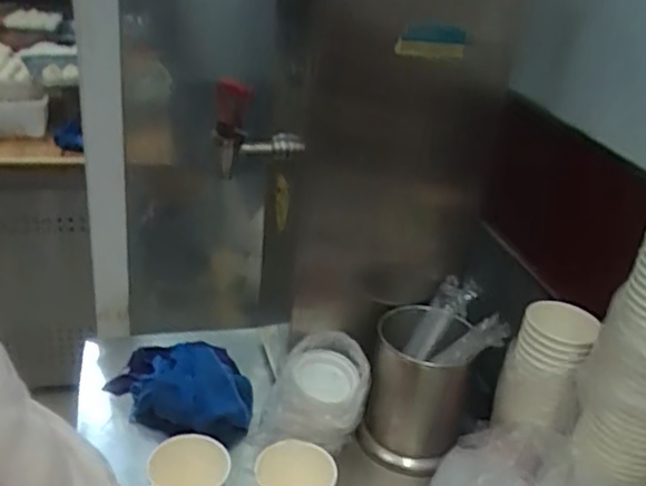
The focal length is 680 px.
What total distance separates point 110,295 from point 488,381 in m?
0.608

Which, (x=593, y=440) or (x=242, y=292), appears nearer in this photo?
(x=593, y=440)

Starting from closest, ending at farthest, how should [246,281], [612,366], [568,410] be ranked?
[612,366]
[568,410]
[246,281]

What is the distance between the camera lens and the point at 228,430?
899 mm

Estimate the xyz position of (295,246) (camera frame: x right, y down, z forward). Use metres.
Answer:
(-0.039, 0.006, 0.975)

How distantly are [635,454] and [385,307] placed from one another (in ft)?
1.203

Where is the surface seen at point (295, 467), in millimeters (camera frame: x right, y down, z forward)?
(-28, 232, 698)

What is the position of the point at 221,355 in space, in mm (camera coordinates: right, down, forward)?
(-153, 168, 1014)

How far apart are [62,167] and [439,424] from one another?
1.286 metres

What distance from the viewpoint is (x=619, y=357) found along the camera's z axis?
0.637 metres

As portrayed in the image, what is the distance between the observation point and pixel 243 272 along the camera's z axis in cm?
143.3

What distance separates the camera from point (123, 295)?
3.562ft

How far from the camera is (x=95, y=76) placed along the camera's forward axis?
0.957m

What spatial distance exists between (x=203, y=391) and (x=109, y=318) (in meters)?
0.286

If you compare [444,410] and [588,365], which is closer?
[588,365]

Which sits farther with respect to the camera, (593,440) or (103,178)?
(103,178)

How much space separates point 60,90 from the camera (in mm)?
1854

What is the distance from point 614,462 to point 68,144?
5.135ft

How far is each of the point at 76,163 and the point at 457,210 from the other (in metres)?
1.173

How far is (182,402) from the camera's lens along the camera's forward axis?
90.0 centimetres

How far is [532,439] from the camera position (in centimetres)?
67.9

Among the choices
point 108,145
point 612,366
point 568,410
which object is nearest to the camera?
point 612,366

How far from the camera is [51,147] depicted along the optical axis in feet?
5.969
